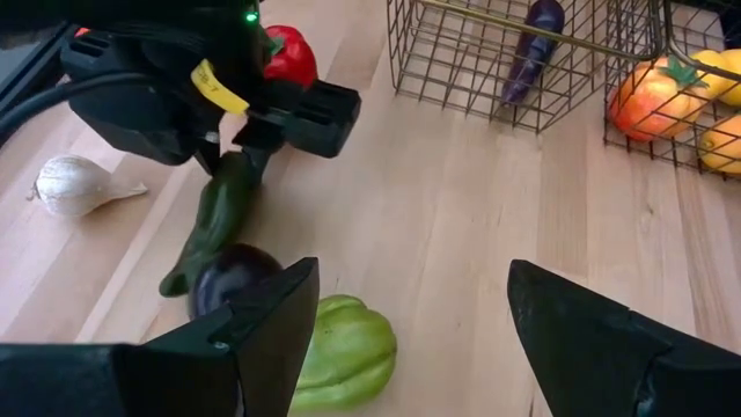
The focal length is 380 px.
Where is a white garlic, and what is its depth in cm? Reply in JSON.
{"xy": [75, 185], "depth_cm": 26.6}
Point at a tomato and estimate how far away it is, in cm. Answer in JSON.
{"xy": [660, 99], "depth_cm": 33.6}
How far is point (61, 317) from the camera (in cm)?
26.7
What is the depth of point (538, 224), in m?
0.338
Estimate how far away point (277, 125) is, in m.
0.234
